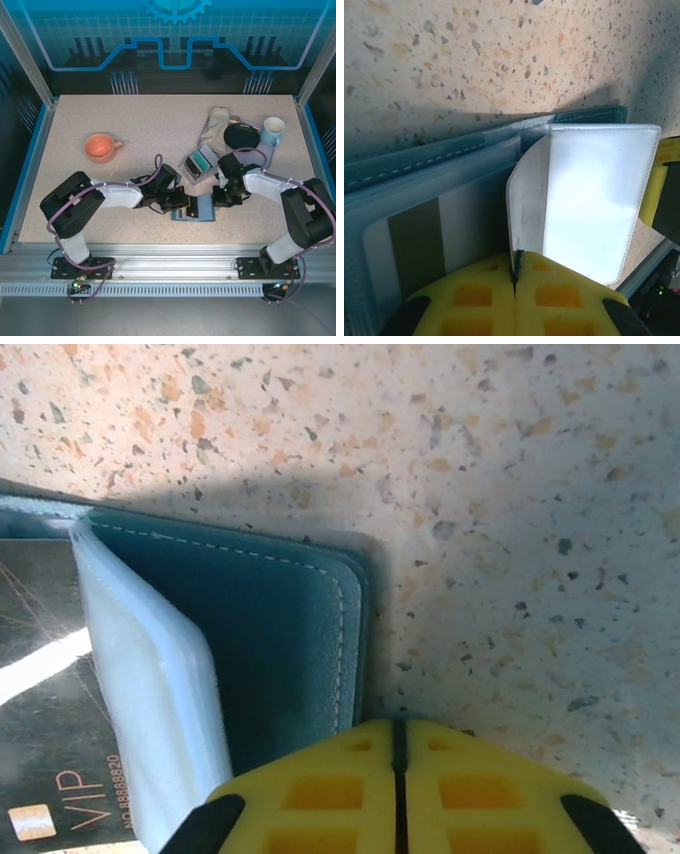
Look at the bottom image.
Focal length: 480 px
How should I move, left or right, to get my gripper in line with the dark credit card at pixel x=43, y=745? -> left
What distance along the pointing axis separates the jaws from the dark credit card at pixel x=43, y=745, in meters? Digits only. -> 0.011
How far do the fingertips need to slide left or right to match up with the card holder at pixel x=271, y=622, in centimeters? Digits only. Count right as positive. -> -2.3
